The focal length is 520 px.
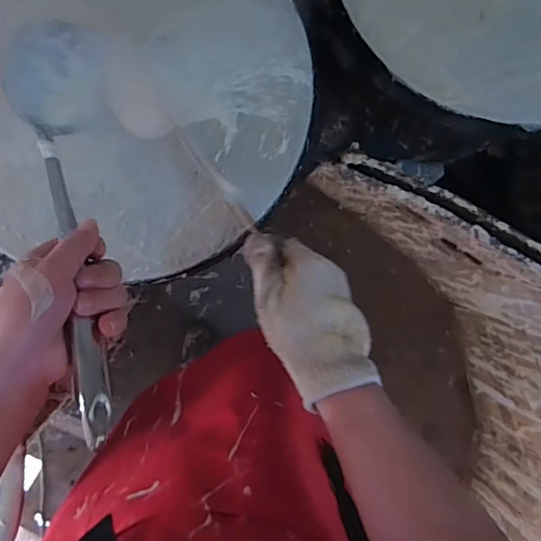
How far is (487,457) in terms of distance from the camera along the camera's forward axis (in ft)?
4.534

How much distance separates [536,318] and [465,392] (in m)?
0.579

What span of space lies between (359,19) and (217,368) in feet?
1.588

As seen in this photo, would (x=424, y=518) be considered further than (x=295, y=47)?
No

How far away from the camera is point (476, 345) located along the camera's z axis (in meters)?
1.311

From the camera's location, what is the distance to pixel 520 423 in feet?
4.016

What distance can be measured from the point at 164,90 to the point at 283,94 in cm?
11.7

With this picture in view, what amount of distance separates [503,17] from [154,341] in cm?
107.2

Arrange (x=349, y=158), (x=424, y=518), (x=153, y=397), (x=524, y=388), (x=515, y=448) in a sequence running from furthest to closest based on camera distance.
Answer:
(x=515, y=448) → (x=524, y=388) → (x=153, y=397) → (x=349, y=158) → (x=424, y=518)

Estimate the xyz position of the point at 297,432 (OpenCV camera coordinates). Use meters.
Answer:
(0.026, 0.167, 0.574)

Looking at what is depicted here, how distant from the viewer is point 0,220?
47.7 cm

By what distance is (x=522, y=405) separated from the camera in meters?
1.180

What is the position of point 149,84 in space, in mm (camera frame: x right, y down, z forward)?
(-116, -177, 463)

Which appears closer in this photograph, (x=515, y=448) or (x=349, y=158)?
(x=349, y=158)

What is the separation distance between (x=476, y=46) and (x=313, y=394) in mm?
371

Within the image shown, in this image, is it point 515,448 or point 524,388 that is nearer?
point 524,388

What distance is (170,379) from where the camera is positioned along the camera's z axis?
77.9 centimetres

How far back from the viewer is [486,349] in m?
1.263

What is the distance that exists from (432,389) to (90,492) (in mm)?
1066

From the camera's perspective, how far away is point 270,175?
498 millimetres

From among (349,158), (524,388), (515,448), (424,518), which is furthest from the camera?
(515,448)

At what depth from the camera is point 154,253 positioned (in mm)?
491

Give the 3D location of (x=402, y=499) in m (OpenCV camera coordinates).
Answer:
(0.088, 0.153, 0.381)
